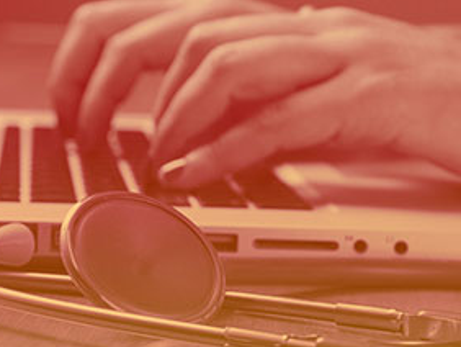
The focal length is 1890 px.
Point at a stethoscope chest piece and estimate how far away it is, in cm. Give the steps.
Position in the image: (141, 257)
Endpoints: (64, 221), (223, 297)
Apparent size = √((223 - 64)² + (297 - 221)²) = 176 px
Real size ≈ 4.6 cm
Depth = focal length · real size / apparent size = 1890 · 4.6 / 176 = 49.4 cm
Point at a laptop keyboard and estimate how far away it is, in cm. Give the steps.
Position in the image: (113, 175)
Endpoints: (2, 162), (306, 202)
Apparent size = √((306 - 2)² + (202 - 162)²) = 307 px
Real size ≈ 10.5 cm
Depth = focal length · real size / apparent size = 1890 · 10.5 / 307 = 64.6 cm
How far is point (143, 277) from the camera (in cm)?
49.4
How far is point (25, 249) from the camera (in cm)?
51.3
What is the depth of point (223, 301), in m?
0.496
